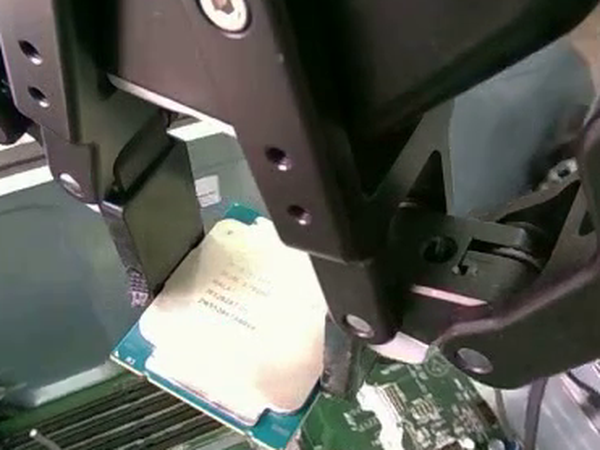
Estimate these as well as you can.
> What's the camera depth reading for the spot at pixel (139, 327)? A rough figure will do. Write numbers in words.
one hundred forty-four millimetres
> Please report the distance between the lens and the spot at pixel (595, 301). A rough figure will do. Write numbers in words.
eighty millimetres
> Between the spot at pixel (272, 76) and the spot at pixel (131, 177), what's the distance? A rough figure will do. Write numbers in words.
sixty-six millimetres
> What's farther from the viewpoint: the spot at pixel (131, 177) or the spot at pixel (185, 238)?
the spot at pixel (185, 238)
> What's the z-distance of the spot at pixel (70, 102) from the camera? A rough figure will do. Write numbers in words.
ninety-five millimetres
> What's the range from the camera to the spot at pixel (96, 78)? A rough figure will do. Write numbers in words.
ninety-six millimetres
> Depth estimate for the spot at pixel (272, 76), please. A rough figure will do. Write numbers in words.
sixty-nine millimetres
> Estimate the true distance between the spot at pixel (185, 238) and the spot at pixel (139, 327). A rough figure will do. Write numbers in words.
twenty-four millimetres
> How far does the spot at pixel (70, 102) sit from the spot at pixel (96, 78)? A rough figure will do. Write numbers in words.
five millimetres
